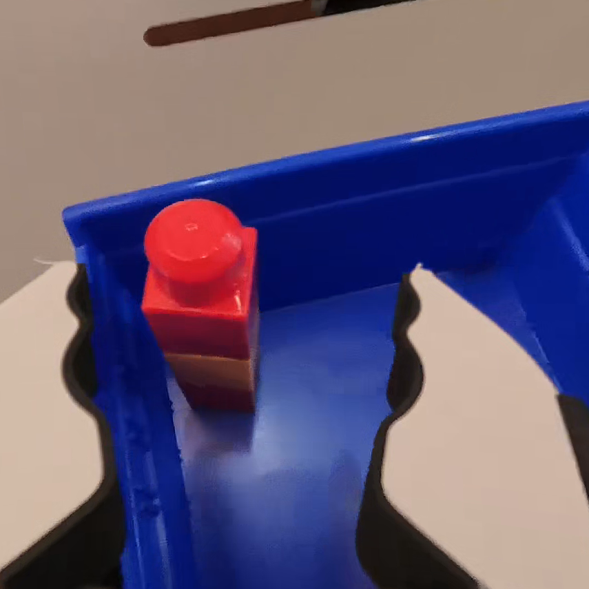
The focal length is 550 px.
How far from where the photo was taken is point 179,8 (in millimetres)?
378

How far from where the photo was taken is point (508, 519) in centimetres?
7.1

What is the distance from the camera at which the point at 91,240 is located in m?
0.19

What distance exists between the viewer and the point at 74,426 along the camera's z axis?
77 mm

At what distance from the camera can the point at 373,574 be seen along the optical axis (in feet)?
0.26

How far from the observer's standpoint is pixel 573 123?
220 mm

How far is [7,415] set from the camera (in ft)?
0.26

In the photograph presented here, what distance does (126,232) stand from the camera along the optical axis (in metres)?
0.20

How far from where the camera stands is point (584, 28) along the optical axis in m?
0.38
